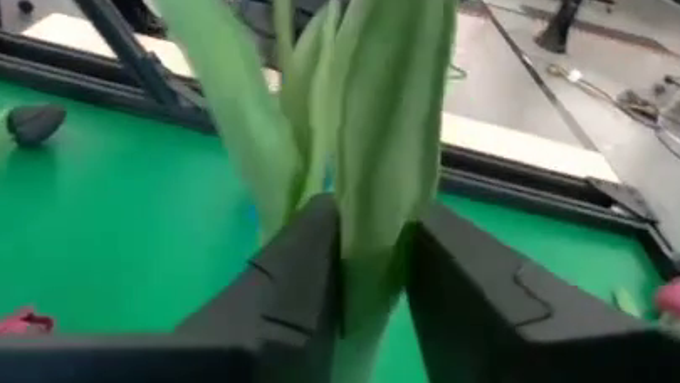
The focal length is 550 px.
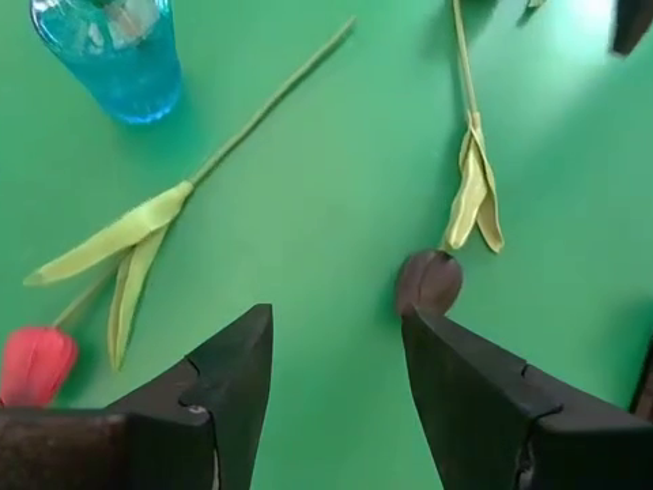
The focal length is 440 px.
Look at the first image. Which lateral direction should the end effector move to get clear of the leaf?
right
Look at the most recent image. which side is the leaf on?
left
